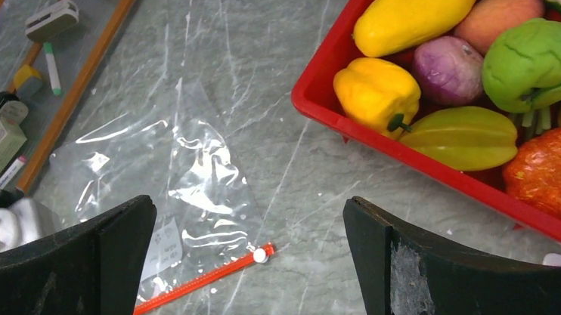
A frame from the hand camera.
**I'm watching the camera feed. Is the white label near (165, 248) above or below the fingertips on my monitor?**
below

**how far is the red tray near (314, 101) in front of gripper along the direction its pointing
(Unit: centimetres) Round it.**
about 19 centimetres

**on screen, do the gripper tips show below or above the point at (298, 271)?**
above

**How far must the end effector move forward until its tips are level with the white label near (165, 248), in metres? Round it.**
about 0.11 metres

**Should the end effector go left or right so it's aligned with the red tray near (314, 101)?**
right

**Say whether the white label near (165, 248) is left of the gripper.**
yes

